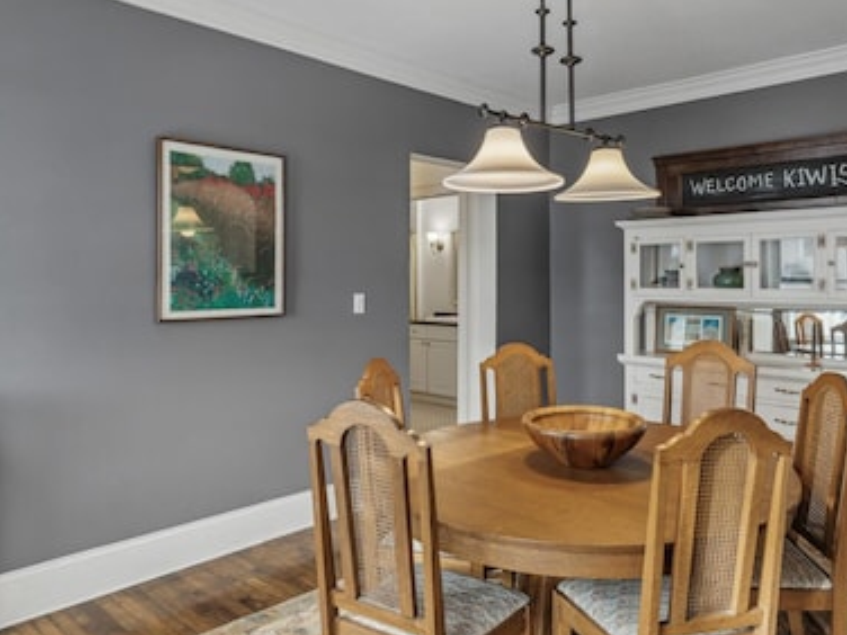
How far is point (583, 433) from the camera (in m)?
2.189
